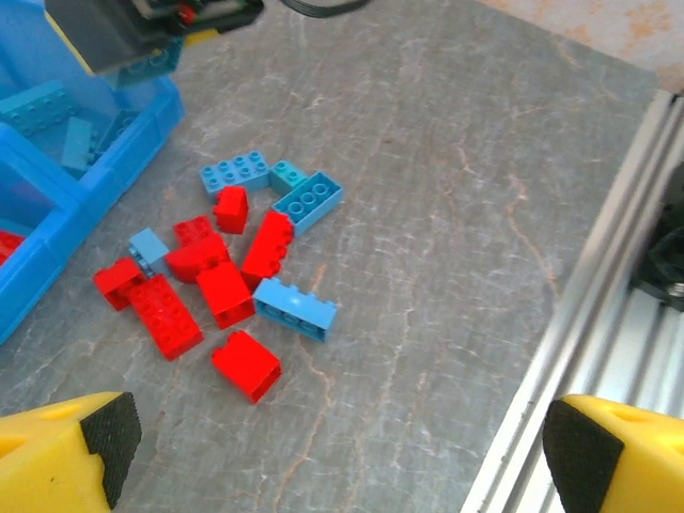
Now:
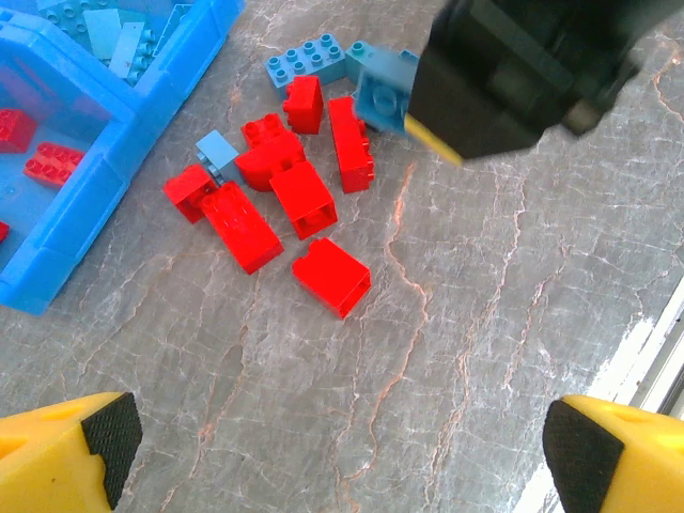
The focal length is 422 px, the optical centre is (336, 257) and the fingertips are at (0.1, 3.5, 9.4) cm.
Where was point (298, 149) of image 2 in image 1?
[224, 249]
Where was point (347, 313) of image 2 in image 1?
[259, 399]
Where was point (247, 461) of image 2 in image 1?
out of view
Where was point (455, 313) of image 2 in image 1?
[354, 398]
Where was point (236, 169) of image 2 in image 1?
[165, 263]
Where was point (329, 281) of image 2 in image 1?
[244, 370]
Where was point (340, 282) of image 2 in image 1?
[254, 370]
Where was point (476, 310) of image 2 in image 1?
[371, 395]
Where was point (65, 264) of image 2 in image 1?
out of view
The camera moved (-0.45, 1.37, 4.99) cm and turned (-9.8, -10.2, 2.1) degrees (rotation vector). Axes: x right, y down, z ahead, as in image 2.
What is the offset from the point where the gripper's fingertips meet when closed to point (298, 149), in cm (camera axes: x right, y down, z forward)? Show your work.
Same point in image 1: (224, 249)
Lens distortion: small
With the camera's turn undone = (224, 249) rotated by (9.8, 10.2, -2.1) degrees = (299, 180)
Shift in y = 180 - 149 = 31 px
Pixels from centre = 180 - 257 = -77 px
Depth = (focal length × move down - pixels from centre × move ahead) / shift = (422 × 1.37 - (-77) × 4.99) / 31 = (578.14 - (-384.23)) / 31 = 962.37 / 31 = 31.0 cm
Right of the camera = (x - centre x) × depth / focal length = (298 - 336) × 31.0 / 422 = -2.8 cm
Down from the camera = (y - centre y) × depth / focal length = (149 - 257) × 31.0 / 422 = -7.9 cm
From the fingertips = (right, down, depth) - fingertips = (-2.8, -7.9, 31.0) - (0.1, 3.5, 9.4) = (-2.9, -11.4, 21.6) cm
If I closed now, would that point be between the fingertips? no
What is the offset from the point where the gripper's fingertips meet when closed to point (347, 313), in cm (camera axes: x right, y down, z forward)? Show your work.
Same point in image 1: (259, 399)
Lens distortion: small
With the camera's turn undone = (259, 399) rotated by (9.8, 10.2, -2.1) degrees = (340, 322)
Shift in y = 322 - 313 = 9 px, too small to triangulate
Depth ≈ 28.0 cm
Right of the camera = (x - centre x) × depth / focal length = (347 - 336) × 28.0 / 422 = 0.7 cm
Down from the camera = (y - centre y) × depth / focal length = (313 - 257) × 28.0 / 422 = 3.7 cm
From the fingertips = (right, down, depth) - fingertips = (0.7, 3.7, 28.0) - (0.1, 3.5, 9.4) = (0.6, 0.2, 18.6) cm
If I closed now, would that point be between the fingertips? no
